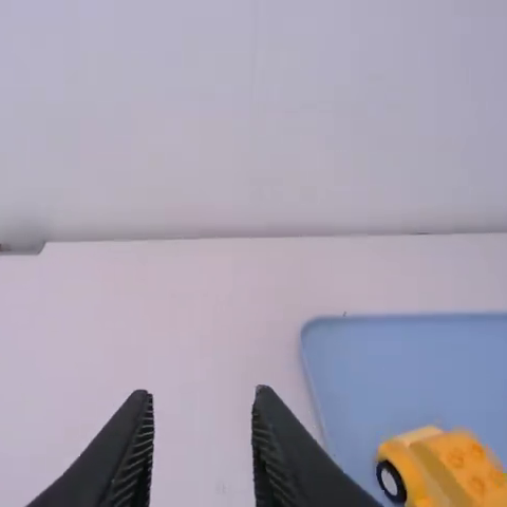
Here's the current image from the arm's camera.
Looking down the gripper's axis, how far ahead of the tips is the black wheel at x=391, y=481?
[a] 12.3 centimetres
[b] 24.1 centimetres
[a] 12.3 centimetres
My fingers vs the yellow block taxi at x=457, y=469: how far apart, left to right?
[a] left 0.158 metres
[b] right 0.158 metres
[b] right 0.158 metres
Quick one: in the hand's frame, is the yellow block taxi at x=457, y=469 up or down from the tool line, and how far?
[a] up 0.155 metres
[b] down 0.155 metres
[b] down 0.155 metres
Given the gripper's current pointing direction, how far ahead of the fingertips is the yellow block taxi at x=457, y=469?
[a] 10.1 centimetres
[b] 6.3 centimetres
[a] 10.1 centimetres
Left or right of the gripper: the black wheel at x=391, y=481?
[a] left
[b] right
[b] right
